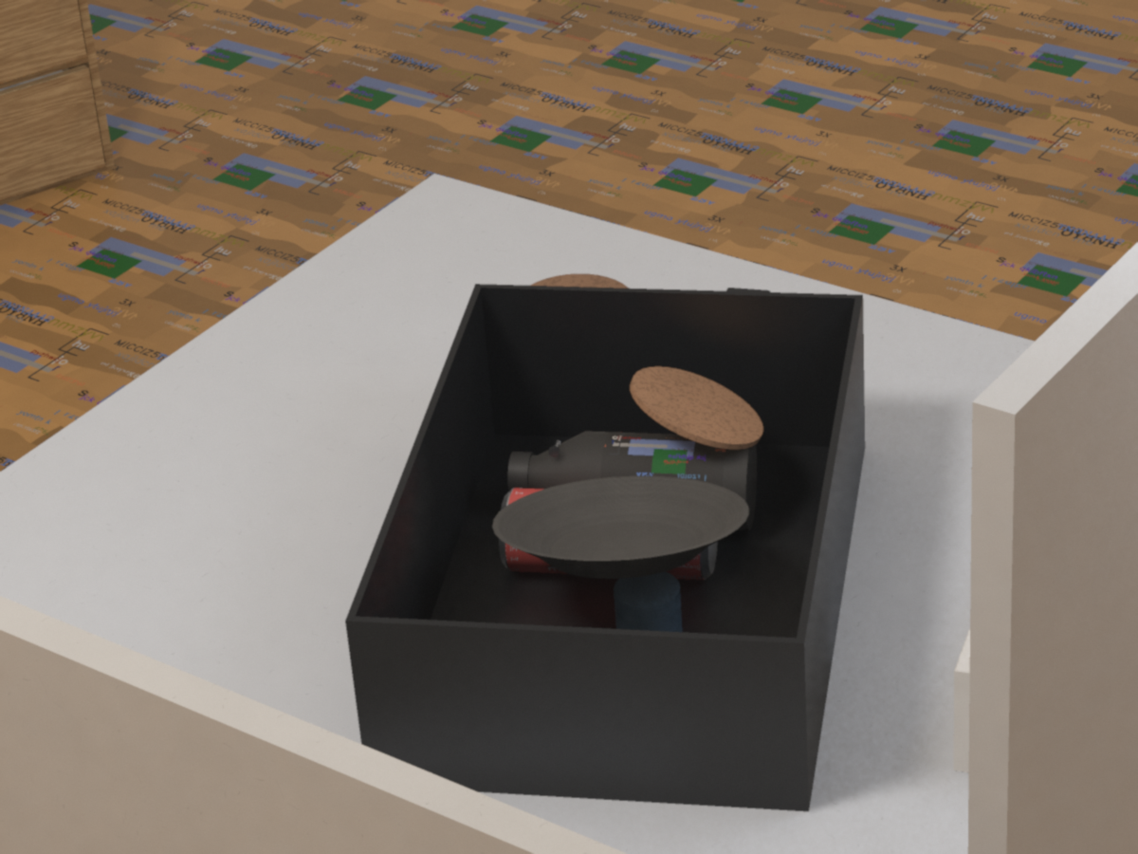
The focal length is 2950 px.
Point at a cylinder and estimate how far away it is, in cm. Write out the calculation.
Location: (649, 603)
Edge pixels: (614, 604), (680, 601)
Apparent size = √((680 − 614)² + (604 − 601)²) = 66 px
Actual size ≈ 4.1 cm
Depth = focal length × actual size / apparent size = 2950 × 4.1 / 66 = 183.3 cm
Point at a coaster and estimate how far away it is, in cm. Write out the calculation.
Location: (696, 408)
Edge pixels: (633, 376), (759, 439)
Apparent size = √((759 − 633)² + (439 − 376)²) = 141 px
Actual size ≈ 9.1 cm
Depth = focal length × actual size / apparent size = 2950 × 9.1 / 141 = 190.4 cm
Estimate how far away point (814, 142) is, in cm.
373.0
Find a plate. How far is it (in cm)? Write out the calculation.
Location: (621, 524)
Edge pixels: (493, 527), (738, 527)
Apparent size = 738 − 493 = 245 px
Actual size ≈ 15.0 cm
Depth = focal length × actual size / apparent size = 2950 × 15.0 / 245 = 180.6 cm
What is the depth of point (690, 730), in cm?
166.7
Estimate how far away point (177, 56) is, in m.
4.070
